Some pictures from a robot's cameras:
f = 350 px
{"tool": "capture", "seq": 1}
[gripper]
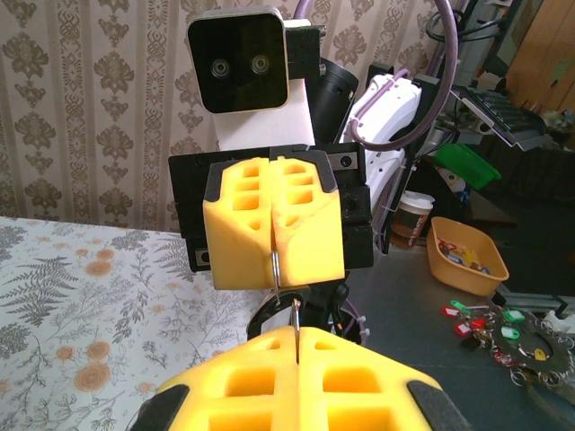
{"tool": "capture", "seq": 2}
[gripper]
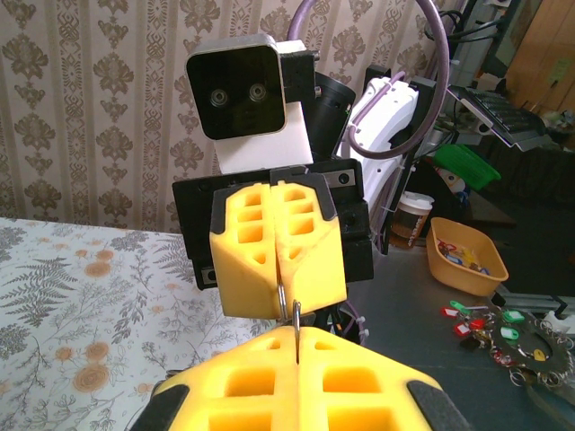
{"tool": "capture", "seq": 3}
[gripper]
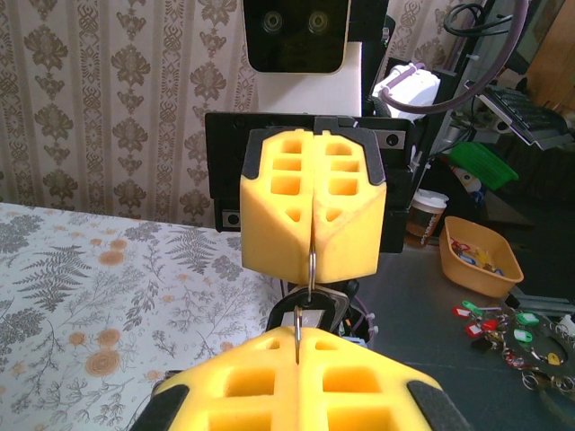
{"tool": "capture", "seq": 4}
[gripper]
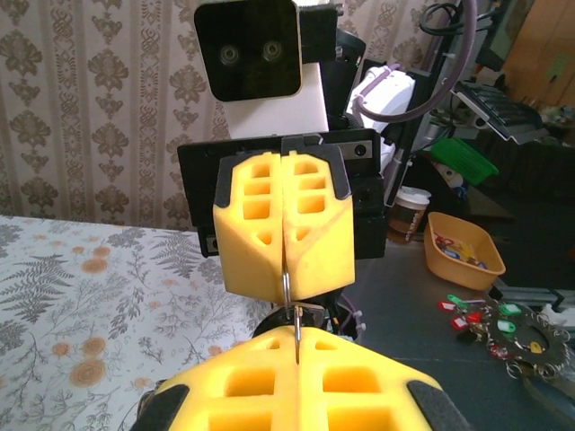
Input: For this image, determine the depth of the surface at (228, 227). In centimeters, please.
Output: Maybe 11.5 cm.
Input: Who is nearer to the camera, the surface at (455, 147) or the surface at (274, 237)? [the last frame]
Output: The closer one is the surface at (274, 237).
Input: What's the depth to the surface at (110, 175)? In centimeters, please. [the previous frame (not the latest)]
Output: Approximately 74.5 cm.
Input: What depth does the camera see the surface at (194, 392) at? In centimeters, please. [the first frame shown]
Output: Somewhere near 6.2 cm.
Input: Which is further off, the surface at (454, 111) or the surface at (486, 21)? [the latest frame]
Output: That would be the surface at (454, 111).
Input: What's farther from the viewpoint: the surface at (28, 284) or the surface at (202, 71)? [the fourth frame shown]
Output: That's the surface at (202, 71).
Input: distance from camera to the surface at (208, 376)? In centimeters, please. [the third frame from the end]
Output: Depth: 6.7 cm.
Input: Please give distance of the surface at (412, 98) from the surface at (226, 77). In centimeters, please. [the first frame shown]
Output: Looks like 33.1 cm.
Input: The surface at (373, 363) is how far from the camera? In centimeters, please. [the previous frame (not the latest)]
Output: The surface at (373, 363) sits about 7.1 cm away.
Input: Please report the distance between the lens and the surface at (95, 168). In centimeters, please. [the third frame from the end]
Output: It's 71.5 cm away.
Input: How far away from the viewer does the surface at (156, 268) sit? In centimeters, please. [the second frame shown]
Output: Maybe 64.3 cm.
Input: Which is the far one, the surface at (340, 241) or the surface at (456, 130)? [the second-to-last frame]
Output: My answer is the surface at (456, 130).
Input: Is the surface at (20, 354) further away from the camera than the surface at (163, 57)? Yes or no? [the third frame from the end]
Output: no
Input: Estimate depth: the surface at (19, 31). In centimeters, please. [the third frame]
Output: 59.7 cm, roughly.
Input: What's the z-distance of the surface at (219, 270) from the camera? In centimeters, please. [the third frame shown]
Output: Approximately 65.3 cm.
